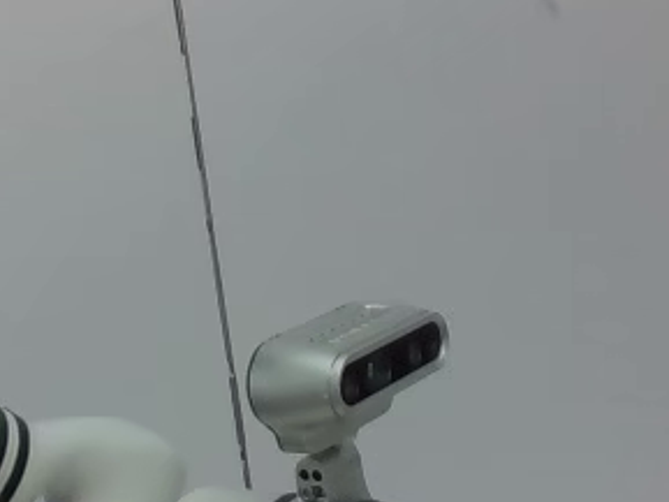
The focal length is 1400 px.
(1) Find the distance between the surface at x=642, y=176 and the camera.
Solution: approximately 95 centimetres
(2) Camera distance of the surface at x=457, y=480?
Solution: approximately 93 centimetres
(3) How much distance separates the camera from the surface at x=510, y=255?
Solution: approximately 93 centimetres
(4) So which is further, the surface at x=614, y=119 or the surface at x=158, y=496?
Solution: the surface at x=614, y=119
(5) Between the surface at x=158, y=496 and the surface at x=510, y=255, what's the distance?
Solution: approximately 36 centimetres
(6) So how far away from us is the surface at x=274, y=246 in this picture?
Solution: approximately 90 centimetres
